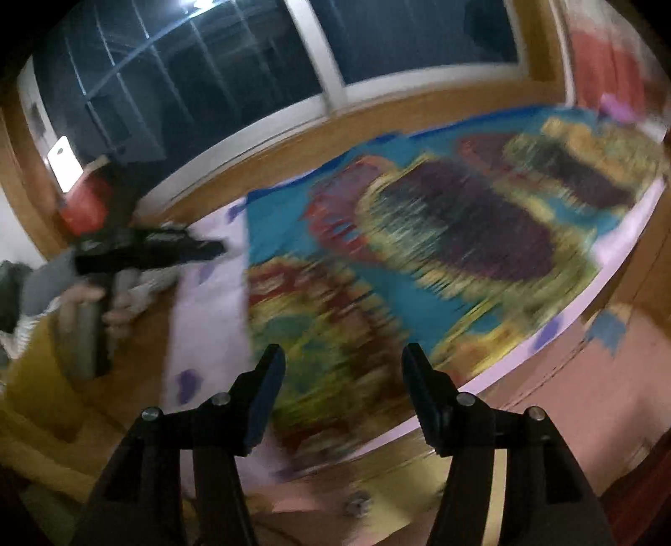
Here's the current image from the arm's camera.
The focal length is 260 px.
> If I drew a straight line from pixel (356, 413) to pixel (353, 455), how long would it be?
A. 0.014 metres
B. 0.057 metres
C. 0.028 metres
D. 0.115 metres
C.
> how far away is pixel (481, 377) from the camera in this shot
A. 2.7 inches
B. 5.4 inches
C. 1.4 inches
B.
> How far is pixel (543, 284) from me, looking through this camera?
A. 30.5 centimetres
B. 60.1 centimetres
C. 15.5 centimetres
C.
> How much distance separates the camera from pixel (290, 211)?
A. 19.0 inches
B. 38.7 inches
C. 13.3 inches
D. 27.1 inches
C.
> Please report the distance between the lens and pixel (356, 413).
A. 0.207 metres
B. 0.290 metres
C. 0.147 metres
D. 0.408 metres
C.
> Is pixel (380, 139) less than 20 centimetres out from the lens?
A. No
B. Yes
A.
